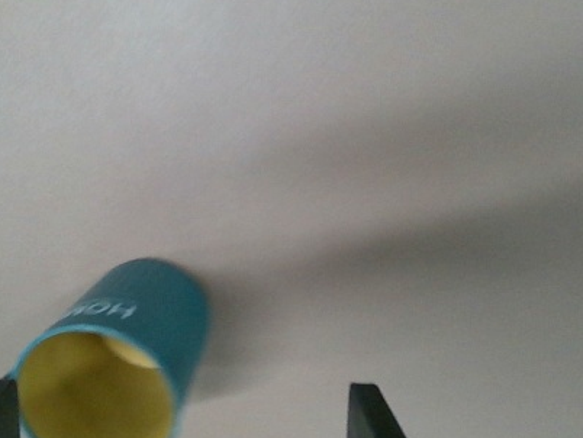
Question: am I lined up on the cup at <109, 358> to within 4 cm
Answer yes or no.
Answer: No

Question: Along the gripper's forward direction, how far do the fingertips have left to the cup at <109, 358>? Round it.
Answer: The remaining forward travel before the fingers are even with the cup at <109, 358> is 7 in.

